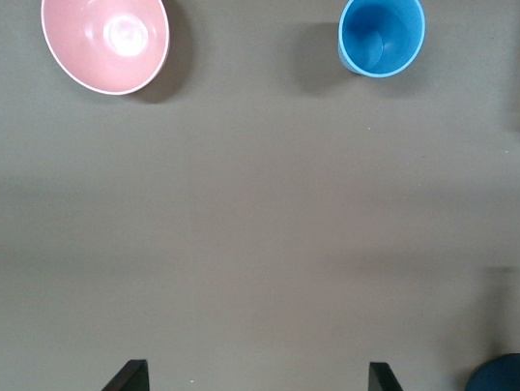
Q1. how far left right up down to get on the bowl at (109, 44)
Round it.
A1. Left 8 inches and up 10 inches

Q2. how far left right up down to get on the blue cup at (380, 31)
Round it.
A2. Right 5 inches and up 10 inches

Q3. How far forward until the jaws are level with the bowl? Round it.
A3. Around 12 inches

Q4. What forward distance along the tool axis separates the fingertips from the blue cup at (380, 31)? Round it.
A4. Around 12 inches

